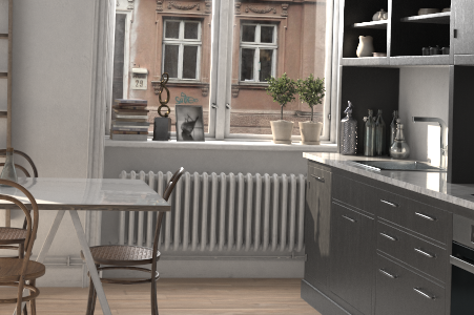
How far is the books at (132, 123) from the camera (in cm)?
663.1
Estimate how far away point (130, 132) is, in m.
6.599
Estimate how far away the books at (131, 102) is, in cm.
664.3
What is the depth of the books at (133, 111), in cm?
663.1
